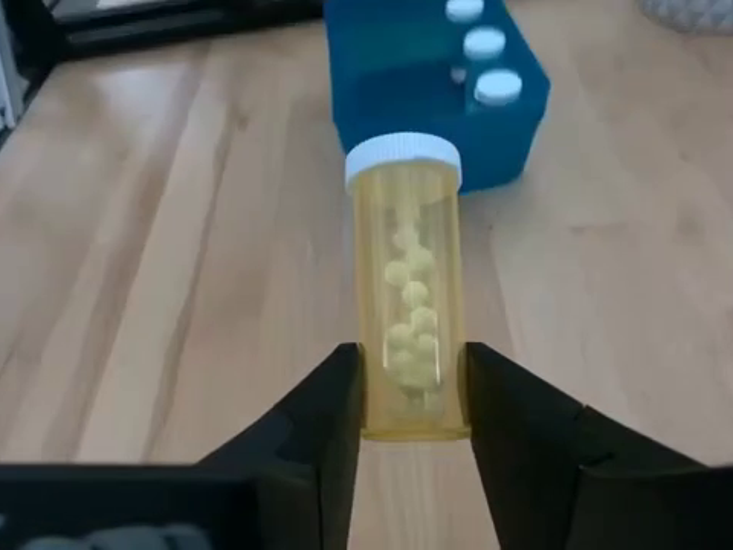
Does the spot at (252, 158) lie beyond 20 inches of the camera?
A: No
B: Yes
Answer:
A
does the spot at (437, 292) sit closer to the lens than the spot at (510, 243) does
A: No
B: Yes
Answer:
B
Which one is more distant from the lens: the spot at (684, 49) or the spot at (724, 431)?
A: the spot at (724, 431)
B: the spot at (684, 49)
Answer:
B
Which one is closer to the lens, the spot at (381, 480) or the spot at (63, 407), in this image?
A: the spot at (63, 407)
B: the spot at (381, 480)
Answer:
B
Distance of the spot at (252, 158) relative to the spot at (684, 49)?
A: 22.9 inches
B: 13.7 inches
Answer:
B
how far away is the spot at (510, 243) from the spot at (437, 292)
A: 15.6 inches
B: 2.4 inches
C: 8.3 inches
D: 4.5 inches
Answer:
C
